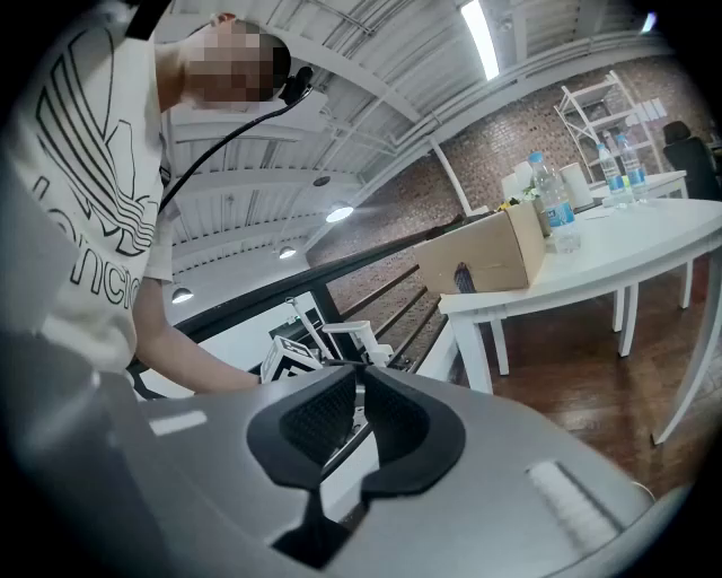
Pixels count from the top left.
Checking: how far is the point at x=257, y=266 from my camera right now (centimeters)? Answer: I'd estimate 421.1 centimeters.
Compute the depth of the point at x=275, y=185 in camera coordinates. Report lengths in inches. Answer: Its depth is about 86.5 inches.
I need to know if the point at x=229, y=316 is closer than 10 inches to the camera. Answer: no
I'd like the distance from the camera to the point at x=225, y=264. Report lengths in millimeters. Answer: I'd say 3672 millimeters.
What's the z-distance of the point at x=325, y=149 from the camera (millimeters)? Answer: Approximately 2235 millimeters.
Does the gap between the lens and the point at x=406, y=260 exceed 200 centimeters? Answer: yes
